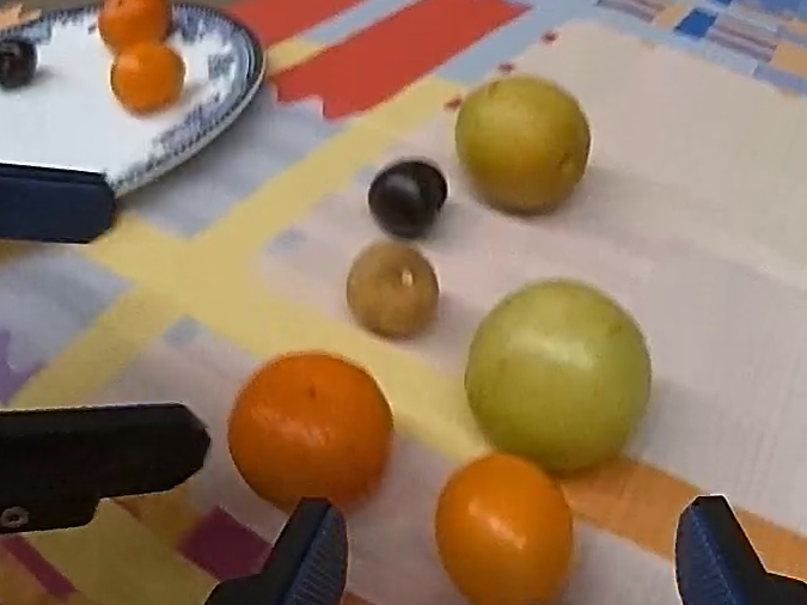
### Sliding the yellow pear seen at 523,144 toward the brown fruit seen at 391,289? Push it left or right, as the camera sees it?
left

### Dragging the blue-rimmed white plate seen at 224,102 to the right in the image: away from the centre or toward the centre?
toward the centre

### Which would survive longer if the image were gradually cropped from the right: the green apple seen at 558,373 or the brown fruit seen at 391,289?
the brown fruit

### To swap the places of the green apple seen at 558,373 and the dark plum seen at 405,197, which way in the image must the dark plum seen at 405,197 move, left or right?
right

